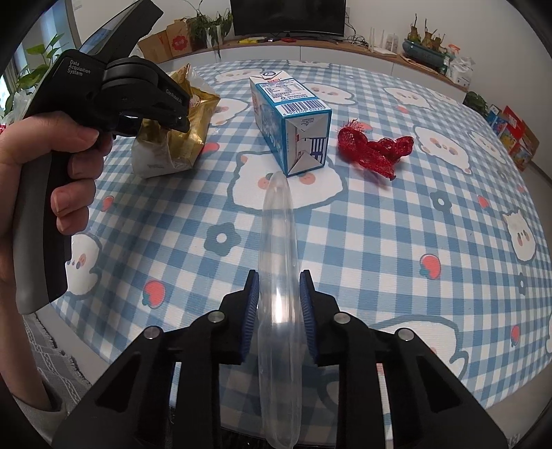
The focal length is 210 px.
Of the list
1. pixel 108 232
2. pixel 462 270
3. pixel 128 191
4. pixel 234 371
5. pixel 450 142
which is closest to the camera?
pixel 234 371

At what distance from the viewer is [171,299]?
13.9 cm

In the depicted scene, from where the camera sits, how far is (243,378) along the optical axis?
0.366ft

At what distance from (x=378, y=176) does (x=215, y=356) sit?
0.202m

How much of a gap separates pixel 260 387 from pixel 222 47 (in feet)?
5.224

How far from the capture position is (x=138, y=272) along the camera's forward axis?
5.90 inches

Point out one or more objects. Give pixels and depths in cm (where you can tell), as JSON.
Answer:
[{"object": "clear plastic sleeve", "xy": [277, 262]}, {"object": "milk carton", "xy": [293, 127], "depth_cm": 14.9}, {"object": "blue checked tablecloth", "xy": [396, 241], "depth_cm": 15.7}]

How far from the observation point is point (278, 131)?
159 millimetres

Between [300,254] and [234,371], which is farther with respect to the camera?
[300,254]

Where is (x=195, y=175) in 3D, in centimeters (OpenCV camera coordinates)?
(-8.8, -5.1, 20.2)

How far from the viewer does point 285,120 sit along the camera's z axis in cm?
14.1

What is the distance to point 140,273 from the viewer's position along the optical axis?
14.9 centimetres

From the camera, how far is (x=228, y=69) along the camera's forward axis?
37.6 centimetres

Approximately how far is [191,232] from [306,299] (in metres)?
0.117

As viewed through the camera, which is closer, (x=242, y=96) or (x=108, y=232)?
(x=108, y=232)

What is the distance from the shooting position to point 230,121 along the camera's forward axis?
0.250 m

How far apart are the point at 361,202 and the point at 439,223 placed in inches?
3.33

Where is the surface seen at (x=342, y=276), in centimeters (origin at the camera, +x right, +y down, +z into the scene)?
(4.4, 3.7, 14.6)
